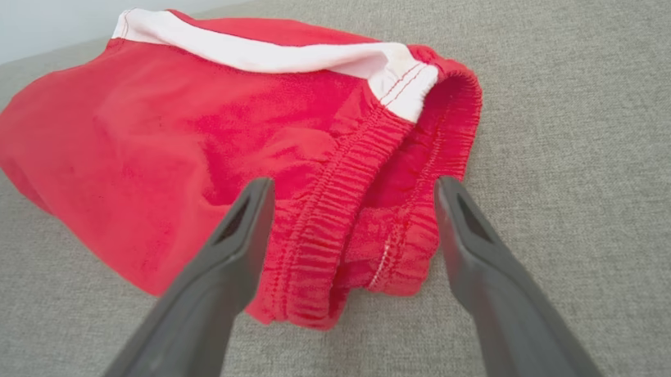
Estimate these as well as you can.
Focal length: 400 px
<question>Which is closer to where the photo was taken from, pixel x=425, y=187 or pixel x=207, y=272?</question>
<answer>Pixel x=207, y=272.</answer>
<question>So how far away from us is pixel x=44, y=361 in this picture, in millimetres?</question>
<answer>Approximately 186 millimetres.</answer>
<question>Judging from the image, how far is pixel x=341, y=208 from pixel x=618, y=277, in millimetres?</question>
<answer>Approximately 96 millimetres.</answer>
<question>Which is nearer to us in this shot, pixel x=618, y=277 or pixel x=538, y=373?</question>
<answer>Pixel x=538, y=373.</answer>
<question>Please tell me the depth of pixel x=432, y=367 as seen from the camera. Use millimetres.</question>
<answer>Approximately 136 millimetres.</answer>
